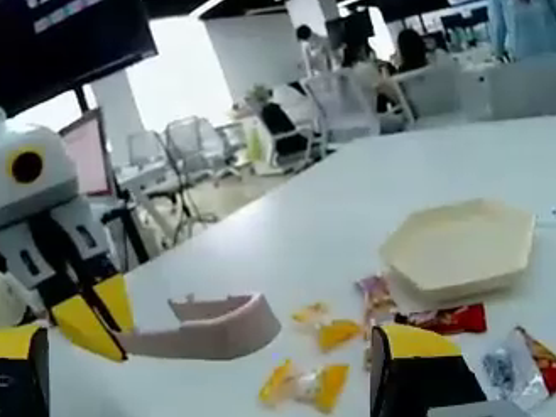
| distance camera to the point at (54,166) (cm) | 20.6 |
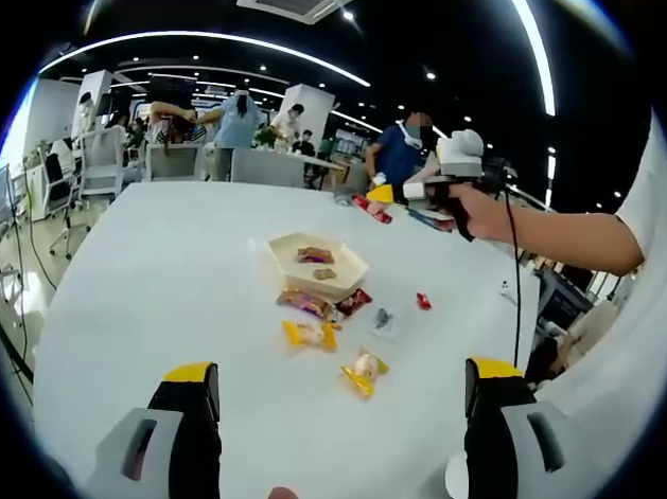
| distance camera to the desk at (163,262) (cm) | 33.5 |
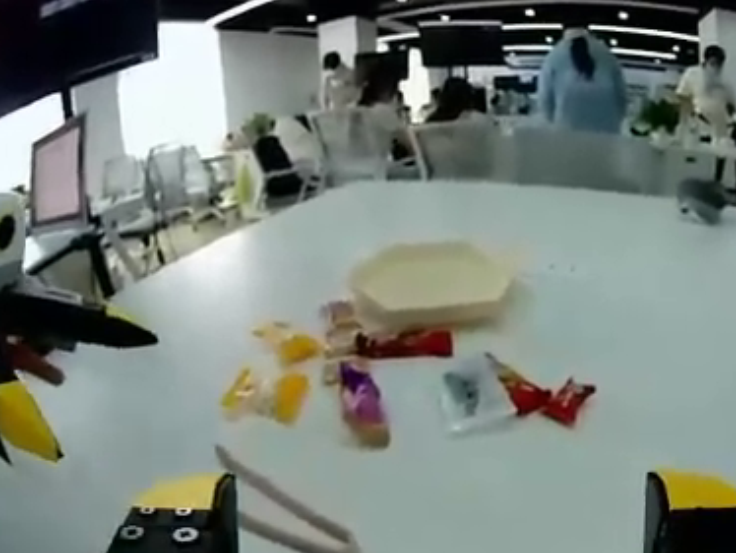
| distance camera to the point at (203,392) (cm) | 38.6 |
